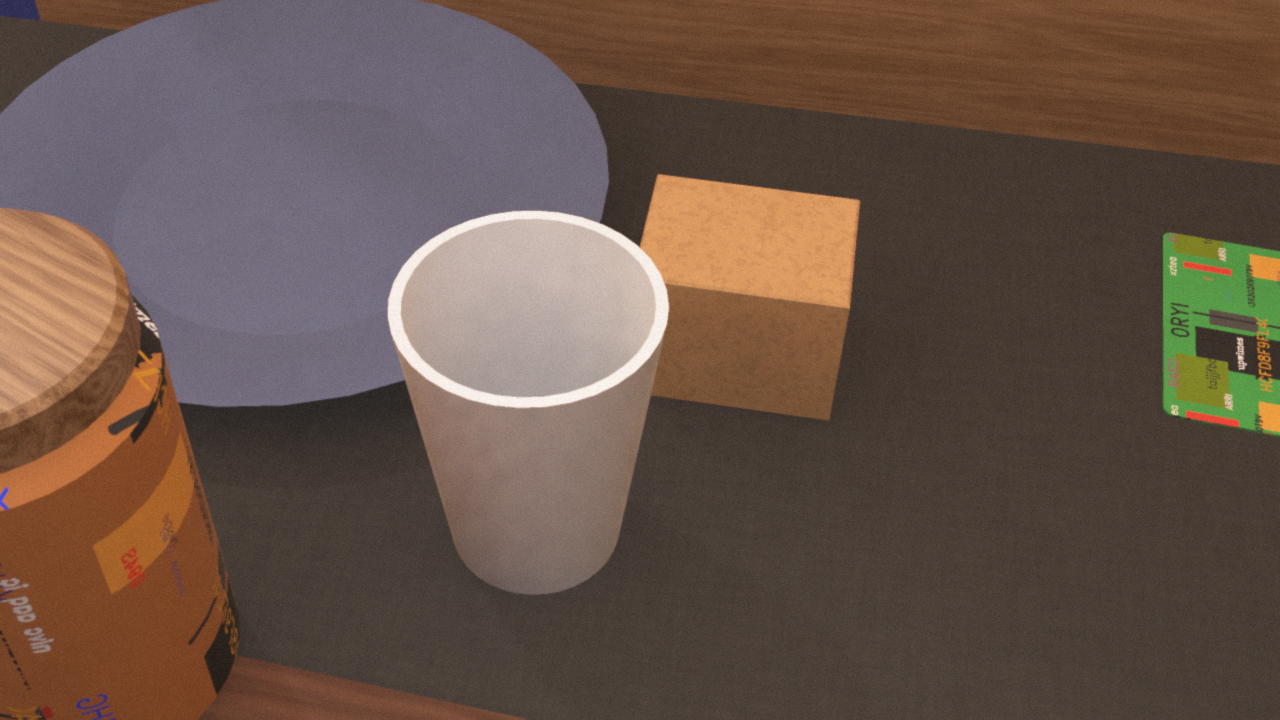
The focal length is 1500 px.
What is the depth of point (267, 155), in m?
0.524
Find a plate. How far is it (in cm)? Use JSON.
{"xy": [294, 173], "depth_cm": 51.8}
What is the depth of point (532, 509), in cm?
37.1
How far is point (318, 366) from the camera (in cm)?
44.3
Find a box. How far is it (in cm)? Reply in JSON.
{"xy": [751, 293], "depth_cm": 42.0}
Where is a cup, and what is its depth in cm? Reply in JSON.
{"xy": [523, 340], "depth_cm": 40.5}
